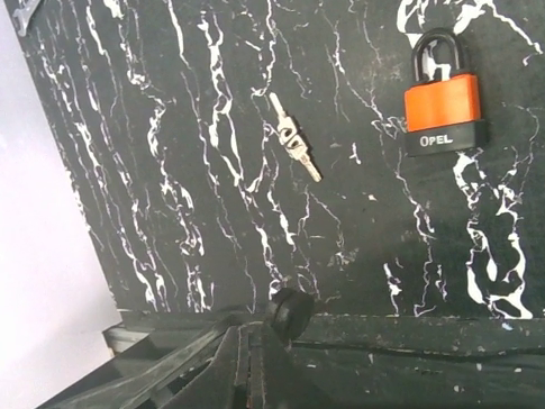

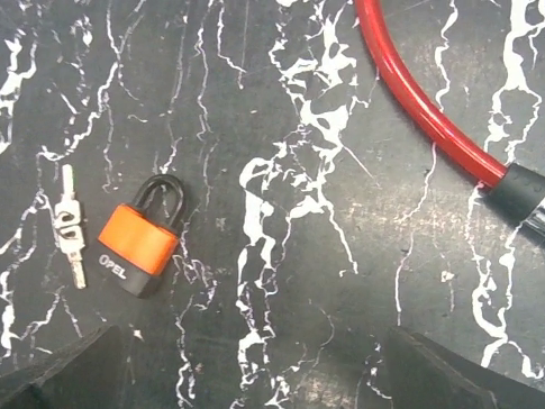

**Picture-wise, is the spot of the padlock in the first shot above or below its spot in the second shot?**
above

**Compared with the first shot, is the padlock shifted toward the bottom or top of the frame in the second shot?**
bottom

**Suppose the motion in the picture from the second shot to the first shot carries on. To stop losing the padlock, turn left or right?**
right

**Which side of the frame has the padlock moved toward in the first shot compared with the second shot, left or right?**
right

